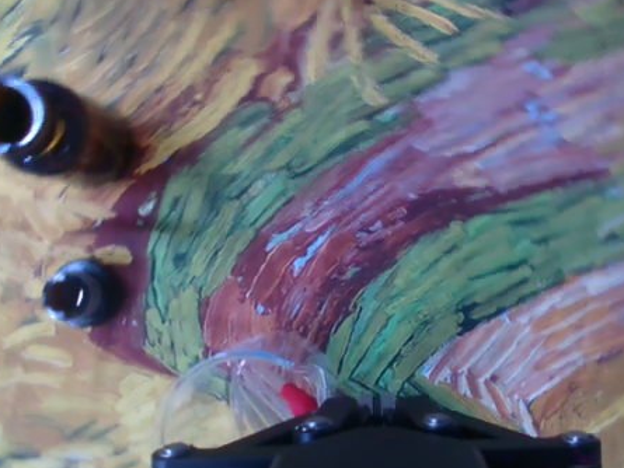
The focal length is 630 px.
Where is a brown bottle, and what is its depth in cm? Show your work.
Location: (34, 125)
Endpoints: (27, 170), (67, 90)
Apparent size = √((67 − 27)² + (170 − 90)²) = 89 px
Physical size ≈ 4.8 cm
Distance from the camera = focal length × physical size ÷ apparent size = 630 × 4.8 ÷ 89 = 34.0 cm
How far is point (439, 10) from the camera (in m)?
0.42
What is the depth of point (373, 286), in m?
0.42
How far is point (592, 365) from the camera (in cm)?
41.9
